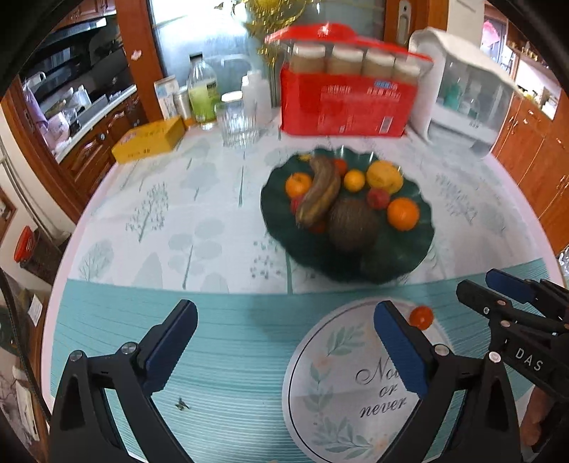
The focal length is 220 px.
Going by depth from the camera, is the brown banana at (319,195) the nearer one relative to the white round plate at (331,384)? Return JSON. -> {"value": false}
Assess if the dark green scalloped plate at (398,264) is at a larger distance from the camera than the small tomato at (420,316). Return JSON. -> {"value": true}
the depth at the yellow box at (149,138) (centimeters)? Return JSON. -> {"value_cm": 38.5}
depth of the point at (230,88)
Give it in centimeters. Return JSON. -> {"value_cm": 43.6}
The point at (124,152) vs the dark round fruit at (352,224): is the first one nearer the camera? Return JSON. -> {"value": false}
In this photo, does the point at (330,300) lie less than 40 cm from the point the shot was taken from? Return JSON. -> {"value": true}
